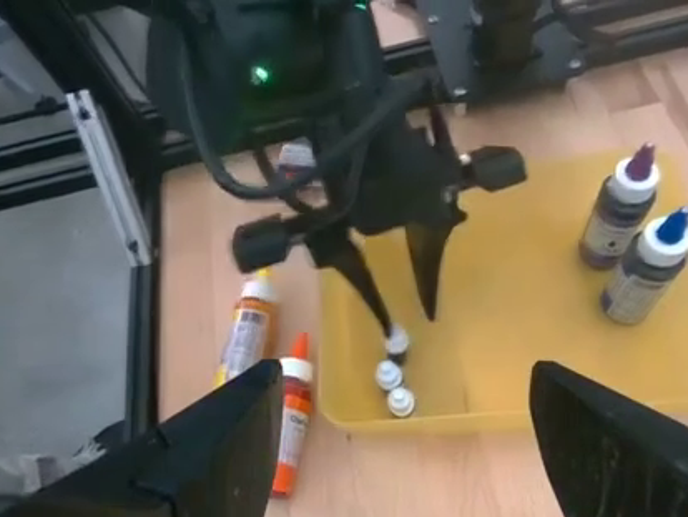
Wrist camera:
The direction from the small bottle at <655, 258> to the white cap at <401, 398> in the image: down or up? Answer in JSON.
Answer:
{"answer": "down"}
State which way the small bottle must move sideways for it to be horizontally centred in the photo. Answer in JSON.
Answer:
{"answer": "left"}
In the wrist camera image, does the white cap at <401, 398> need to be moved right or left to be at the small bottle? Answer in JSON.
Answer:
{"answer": "right"}
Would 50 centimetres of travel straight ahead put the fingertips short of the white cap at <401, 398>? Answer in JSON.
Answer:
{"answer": false}
